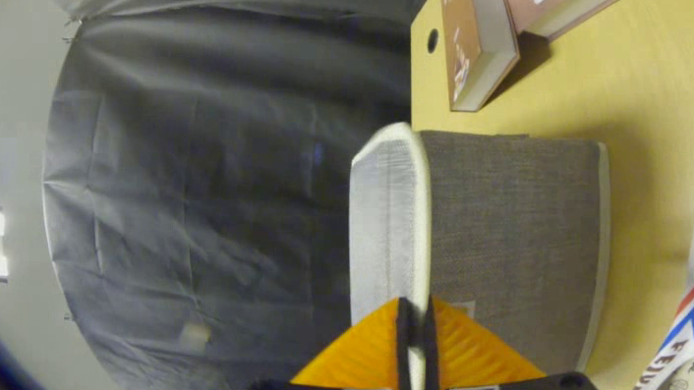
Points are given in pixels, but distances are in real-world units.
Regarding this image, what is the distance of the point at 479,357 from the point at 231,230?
2.861 feet

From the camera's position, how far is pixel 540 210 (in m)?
0.17

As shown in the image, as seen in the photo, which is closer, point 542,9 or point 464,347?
point 464,347

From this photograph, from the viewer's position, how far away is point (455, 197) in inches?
6.33

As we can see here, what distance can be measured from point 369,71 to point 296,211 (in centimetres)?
50.2

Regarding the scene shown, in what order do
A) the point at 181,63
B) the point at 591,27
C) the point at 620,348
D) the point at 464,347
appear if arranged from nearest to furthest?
the point at 464,347 < the point at 620,348 < the point at 591,27 < the point at 181,63

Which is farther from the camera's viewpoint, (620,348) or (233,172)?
(233,172)

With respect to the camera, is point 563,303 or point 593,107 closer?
point 563,303

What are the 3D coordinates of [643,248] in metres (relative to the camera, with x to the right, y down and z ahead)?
(0.199, 0.049, 0.150)

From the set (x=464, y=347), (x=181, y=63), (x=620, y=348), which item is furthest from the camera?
(x=181, y=63)

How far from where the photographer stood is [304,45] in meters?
0.85

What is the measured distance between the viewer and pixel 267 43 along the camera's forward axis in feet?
2.75

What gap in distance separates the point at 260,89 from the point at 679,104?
0.92 metres

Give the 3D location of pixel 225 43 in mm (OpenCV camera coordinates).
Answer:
(-396, -502, 829)

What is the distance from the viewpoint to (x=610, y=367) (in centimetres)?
15.5

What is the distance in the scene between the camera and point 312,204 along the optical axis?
894 mm

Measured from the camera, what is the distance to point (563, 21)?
194 mm

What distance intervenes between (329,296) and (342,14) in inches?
37.33

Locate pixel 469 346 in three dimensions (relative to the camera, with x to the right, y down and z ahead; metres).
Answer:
(0.040, 0.063, 0.097)

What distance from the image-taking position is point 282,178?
2.895 ft

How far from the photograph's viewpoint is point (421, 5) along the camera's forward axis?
71.7 cm

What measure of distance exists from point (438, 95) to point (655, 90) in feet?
1.47

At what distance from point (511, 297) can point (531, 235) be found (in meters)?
0.04
